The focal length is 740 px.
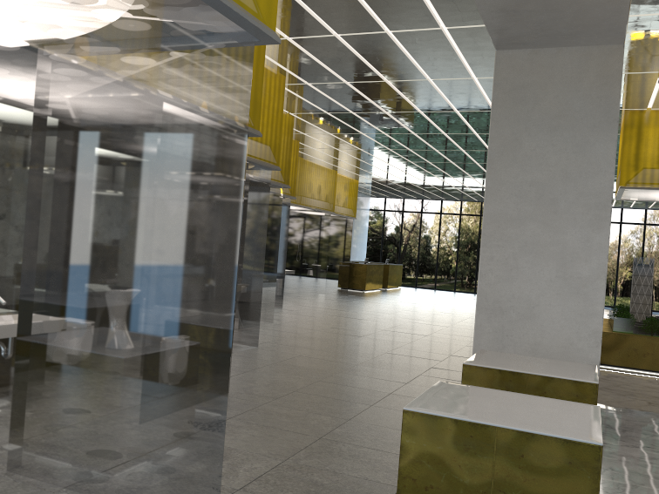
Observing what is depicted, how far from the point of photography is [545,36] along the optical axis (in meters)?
10.9

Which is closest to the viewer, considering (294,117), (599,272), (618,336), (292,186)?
(599,272)

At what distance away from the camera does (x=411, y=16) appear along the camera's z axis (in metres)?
11.9

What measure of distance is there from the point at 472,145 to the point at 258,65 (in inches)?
607

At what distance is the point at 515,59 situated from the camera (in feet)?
38.0

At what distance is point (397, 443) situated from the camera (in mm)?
9411

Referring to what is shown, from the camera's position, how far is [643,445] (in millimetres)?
11039

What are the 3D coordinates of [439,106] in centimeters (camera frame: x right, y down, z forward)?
(260, -341, 1905)

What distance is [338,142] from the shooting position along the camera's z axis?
26.3 metres

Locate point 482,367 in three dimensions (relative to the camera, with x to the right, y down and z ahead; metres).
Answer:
(1.59, 1.29, 8.60)

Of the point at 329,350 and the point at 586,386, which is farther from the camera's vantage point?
the point at 329,350

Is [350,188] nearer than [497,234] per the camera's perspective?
No

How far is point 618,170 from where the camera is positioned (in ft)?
67.7

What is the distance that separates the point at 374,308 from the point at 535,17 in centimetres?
2087

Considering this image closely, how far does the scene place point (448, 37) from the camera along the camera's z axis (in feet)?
43.1

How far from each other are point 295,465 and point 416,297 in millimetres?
33112

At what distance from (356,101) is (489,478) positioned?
1416 cm

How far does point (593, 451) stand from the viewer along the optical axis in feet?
17.8

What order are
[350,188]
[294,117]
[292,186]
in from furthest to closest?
[350,188]
[292,186]
[294,117]

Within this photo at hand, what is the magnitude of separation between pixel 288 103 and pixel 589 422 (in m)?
14.5

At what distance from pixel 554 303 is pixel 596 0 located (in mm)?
4134

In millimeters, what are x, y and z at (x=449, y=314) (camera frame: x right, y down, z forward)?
(4565, 2646, 31261)
